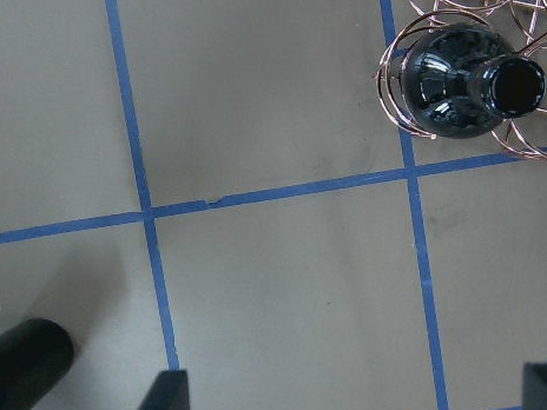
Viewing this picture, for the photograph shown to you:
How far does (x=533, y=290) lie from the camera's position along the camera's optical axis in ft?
1.606

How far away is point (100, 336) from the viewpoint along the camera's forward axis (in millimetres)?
534

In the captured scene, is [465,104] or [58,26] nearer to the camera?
[465,104]

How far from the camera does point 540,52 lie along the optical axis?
46.1 cm

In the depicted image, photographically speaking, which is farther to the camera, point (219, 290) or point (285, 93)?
point (219, 290)

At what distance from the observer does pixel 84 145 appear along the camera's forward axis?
509 mm

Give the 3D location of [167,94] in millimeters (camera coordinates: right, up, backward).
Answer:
(-95, 100, -495)

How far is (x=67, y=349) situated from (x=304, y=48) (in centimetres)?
35.0

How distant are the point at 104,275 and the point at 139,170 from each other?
104 millimetres

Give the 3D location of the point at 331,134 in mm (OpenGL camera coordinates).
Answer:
(53, 63, -487)

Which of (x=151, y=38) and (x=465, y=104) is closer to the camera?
(x=465, y=104)

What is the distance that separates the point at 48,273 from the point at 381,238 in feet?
1.021

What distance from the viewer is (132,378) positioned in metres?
0.537

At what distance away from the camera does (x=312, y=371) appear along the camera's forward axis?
520mm

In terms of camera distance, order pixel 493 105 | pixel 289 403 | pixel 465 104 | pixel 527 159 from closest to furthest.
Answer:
pixel 493 105
pixel 465 104
pixel 527 159
pixel 289 403

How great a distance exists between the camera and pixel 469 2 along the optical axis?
46.0cm

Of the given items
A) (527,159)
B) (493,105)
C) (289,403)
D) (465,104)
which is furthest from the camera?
(289,403)

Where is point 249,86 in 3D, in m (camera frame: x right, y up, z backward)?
(-0.022, 0.106, -0.487)

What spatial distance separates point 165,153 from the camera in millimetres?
503

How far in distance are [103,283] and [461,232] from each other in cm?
33.5

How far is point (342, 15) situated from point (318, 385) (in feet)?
1.120

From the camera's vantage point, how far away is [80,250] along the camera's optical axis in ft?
1.720

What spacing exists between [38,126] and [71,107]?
36 millimetres
